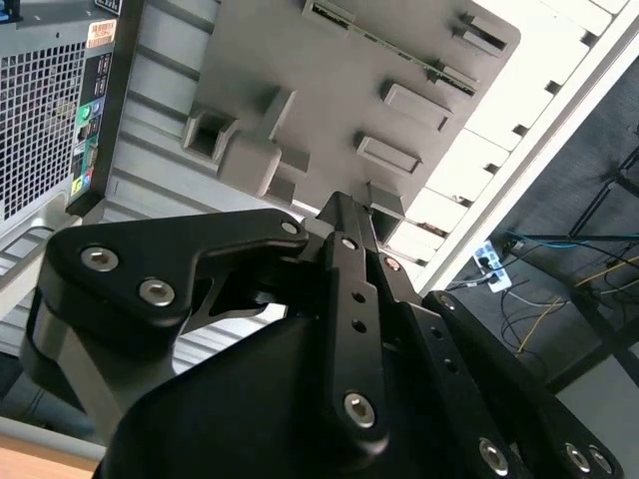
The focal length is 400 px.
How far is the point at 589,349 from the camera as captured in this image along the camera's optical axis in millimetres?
1588

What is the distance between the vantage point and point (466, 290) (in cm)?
146.9

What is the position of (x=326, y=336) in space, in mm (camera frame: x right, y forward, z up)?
(2, 80, -20)

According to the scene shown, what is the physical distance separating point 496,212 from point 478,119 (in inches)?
3.75

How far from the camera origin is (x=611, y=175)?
3.961 ft

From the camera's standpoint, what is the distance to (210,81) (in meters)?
0.325

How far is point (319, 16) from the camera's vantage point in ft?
0.905

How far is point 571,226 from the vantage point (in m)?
1.301

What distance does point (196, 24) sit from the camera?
30.8 cm

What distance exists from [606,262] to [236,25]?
4.891ft

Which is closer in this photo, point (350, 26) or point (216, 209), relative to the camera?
point (350, 26)

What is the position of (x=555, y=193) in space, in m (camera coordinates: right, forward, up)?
(0.756, 1.248, 0.138)

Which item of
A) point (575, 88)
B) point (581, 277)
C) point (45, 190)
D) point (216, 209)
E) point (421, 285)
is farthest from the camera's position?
point (581, 277)

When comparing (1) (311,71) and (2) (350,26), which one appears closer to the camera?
(2) (350,26)

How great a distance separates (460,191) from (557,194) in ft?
3.548

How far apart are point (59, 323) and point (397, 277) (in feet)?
0.293

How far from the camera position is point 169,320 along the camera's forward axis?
7.1cm

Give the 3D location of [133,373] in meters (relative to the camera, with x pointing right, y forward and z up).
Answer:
(-0.033, 0.071, -0.025)

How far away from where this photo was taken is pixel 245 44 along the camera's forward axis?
0.309 meters

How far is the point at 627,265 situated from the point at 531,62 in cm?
137.0

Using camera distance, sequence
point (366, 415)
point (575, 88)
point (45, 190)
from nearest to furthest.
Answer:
point (366, 415) < point (45, 190) < point (575, 88)

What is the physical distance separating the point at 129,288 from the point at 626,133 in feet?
4.762

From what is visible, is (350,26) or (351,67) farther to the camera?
(351,67)
